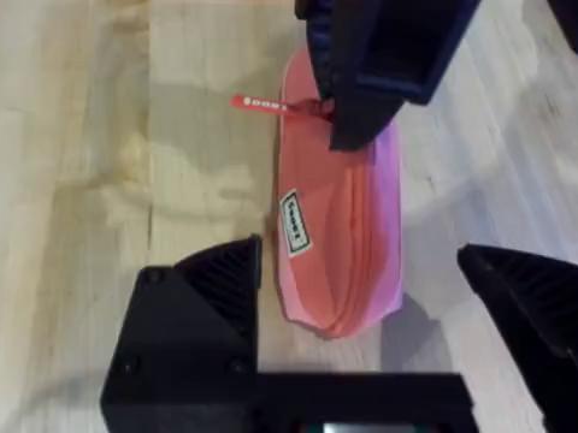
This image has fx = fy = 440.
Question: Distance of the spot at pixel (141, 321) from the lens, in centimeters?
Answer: 13.0 cm

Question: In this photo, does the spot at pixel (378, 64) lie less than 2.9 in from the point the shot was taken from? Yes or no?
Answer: no

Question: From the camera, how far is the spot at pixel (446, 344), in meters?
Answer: 0.292 m

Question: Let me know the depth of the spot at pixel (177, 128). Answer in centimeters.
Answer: 33.7 cm

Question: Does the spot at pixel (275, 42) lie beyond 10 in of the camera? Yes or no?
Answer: yes

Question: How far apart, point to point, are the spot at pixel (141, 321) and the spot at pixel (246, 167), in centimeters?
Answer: 21.2 cm

